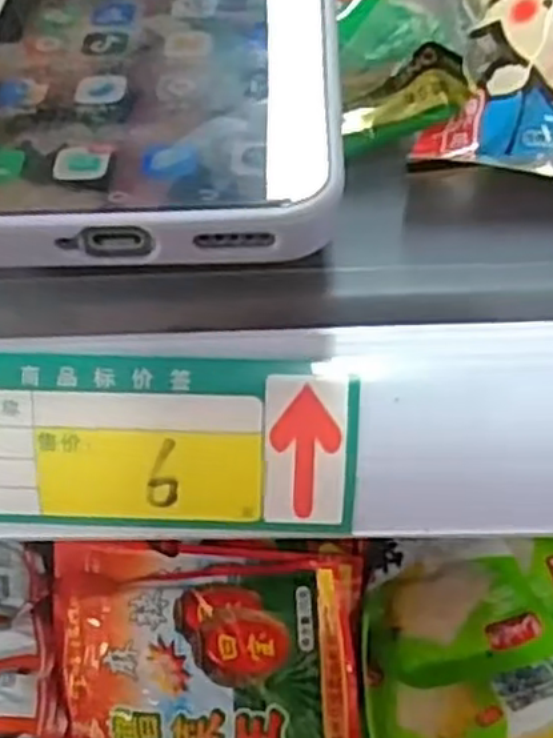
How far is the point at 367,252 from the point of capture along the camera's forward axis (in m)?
0.196

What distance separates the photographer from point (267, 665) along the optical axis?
360mm

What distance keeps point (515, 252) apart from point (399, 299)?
0.087 ft

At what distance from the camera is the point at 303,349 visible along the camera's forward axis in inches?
7.03

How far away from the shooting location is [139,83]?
0.566 feet

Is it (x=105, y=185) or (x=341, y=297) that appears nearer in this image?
(x=105, y=185)

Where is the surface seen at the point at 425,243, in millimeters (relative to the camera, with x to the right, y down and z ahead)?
(33, -28, 200)

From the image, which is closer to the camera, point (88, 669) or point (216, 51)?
point (216, 51)

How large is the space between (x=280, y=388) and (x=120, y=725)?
241 mm

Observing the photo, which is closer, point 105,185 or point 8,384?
point 105,185

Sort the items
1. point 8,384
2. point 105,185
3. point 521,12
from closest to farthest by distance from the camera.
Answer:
point 105,185 < point 8,384 < point 521,12

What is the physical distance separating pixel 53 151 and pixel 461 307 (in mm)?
90

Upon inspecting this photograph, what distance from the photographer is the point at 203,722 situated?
0.357 meters

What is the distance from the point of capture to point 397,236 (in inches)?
7.94

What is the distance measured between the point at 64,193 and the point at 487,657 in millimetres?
284

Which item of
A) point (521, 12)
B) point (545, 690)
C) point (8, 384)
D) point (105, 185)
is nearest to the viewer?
point (105, 185)

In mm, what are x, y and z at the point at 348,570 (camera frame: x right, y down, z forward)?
(31, 87, 382)

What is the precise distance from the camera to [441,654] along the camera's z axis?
0.360 meters

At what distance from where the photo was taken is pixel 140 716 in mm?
359

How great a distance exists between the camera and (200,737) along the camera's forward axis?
356 millimetres

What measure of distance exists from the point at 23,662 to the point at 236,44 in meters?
0.287

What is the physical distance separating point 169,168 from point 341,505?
0.076 metres

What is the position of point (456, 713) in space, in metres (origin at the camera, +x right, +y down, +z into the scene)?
(0.069, 0.133, 0.341)
